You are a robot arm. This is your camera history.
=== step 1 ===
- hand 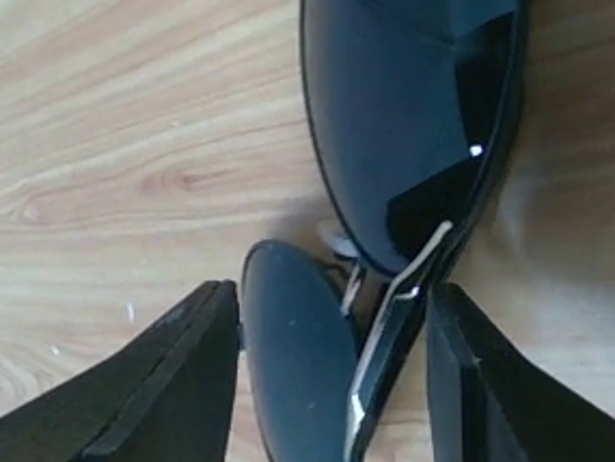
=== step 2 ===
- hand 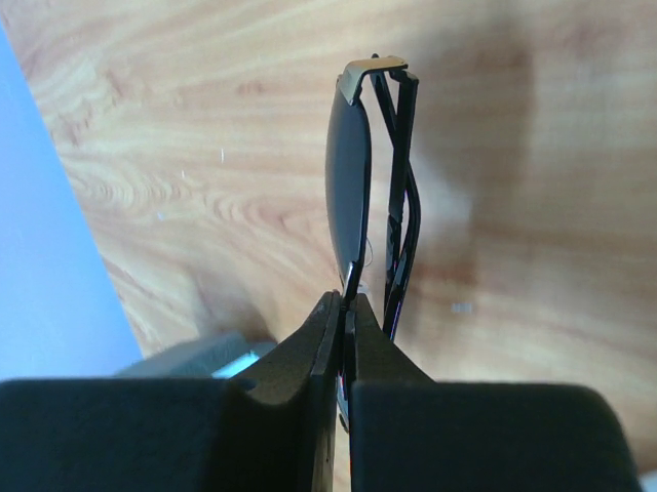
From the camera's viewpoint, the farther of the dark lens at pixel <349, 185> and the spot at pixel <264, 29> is the spot at pixel <264, 29>.
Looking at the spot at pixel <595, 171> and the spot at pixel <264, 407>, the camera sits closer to the spot at pixel <264, 407>.
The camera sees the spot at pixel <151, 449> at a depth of 31 millimetres.
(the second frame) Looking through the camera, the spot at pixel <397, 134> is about 127 millimetres away.
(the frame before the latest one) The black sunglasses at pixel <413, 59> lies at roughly 123 millimetres from the camera.
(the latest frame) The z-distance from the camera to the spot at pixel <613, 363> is 128 millimetres.
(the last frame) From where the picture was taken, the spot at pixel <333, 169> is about 134 millimetres away.
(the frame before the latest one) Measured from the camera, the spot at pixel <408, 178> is 130 millimetres away.
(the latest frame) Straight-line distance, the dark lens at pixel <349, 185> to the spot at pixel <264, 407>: 94 millimetres.
